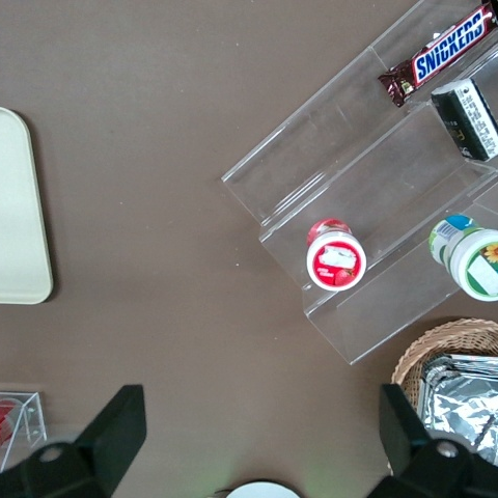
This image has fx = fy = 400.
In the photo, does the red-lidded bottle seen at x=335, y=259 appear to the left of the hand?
No.
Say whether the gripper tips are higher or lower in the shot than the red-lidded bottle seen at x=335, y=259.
Lower.
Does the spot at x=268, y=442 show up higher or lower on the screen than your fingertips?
Lower.
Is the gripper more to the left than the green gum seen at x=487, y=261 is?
Yes.
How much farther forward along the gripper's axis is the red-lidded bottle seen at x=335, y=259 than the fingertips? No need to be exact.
22cm.
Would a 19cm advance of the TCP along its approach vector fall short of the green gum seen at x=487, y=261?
No.
